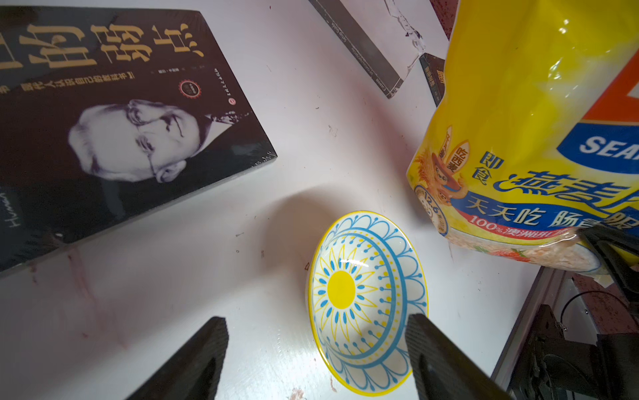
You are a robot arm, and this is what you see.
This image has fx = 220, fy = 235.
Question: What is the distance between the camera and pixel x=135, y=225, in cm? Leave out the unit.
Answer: 15.4

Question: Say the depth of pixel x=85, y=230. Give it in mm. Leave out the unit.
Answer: 133

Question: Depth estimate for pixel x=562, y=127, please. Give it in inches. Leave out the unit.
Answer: 5.5

